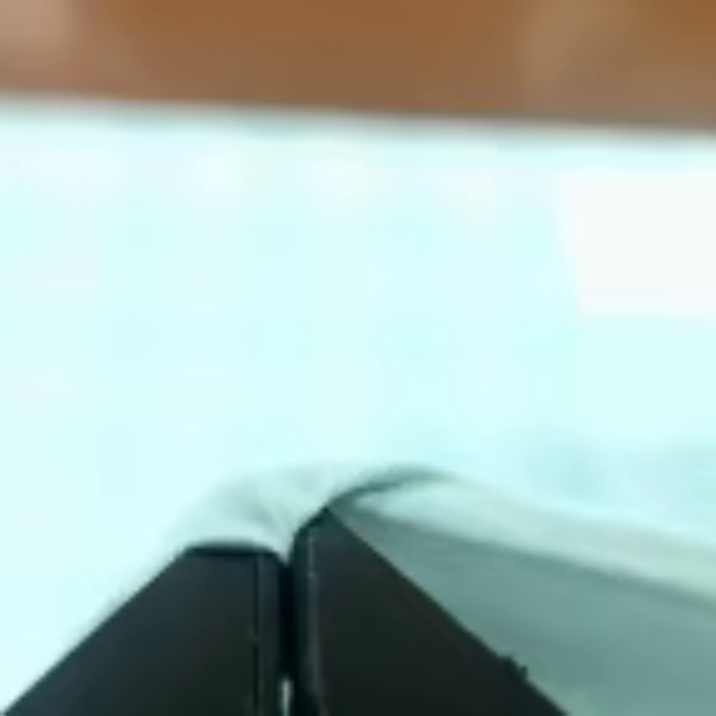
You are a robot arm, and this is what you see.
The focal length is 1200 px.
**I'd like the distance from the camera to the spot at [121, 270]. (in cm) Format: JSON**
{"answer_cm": 63.6}

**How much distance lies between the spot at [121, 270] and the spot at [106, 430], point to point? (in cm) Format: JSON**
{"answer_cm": 9.5}

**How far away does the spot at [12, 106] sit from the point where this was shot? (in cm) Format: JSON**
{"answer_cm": 68.0}

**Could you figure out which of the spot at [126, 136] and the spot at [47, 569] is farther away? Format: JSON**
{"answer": "spot at [126, 136]"}

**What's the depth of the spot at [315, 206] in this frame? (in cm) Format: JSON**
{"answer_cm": 67.4}

